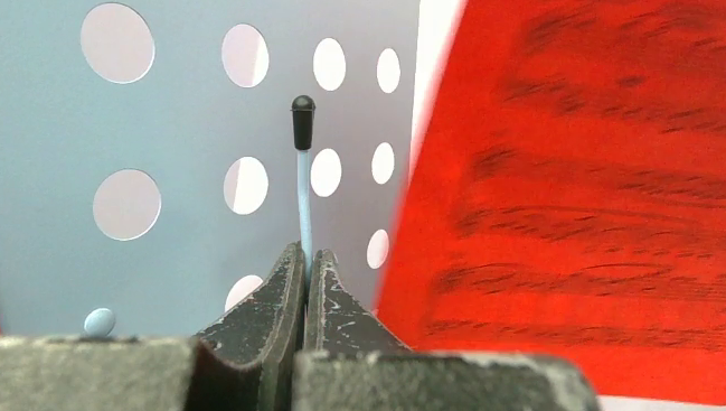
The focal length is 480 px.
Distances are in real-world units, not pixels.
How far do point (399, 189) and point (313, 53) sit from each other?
9.5 centimetres

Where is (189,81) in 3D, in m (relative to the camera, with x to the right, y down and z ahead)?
(-0.055, -0.039, 0.148)

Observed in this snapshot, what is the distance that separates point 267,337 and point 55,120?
85mm

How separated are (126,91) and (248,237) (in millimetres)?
69

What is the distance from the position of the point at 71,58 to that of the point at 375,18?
0.464 ft

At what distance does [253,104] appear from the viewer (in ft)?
0.561

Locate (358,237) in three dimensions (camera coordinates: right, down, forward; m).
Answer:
(-0.003, 0.016, 0.237)

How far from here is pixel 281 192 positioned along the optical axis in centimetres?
18.9

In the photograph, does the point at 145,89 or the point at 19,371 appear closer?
the point at 19,371

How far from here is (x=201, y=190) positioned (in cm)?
15.8

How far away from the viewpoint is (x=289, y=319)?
0.290 ft

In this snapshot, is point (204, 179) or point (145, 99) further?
point (204, 179)

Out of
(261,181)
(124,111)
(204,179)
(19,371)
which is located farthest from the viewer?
(261,181)

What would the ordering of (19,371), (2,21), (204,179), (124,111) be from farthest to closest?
(204,179) > (124,111) > (2,21) > (19,371)

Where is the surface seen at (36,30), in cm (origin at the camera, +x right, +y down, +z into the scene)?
(-7.9, -4.2, 11.1)

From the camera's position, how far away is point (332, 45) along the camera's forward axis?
20.1cm

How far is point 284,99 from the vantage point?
18.3 centimetres

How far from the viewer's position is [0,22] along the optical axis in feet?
0.342

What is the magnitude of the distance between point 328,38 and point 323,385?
186mm

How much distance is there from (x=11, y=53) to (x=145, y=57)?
0.114ft

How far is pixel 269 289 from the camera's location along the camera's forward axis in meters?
0.106

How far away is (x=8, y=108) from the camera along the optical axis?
108mm

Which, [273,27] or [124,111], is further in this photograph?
[273,27]
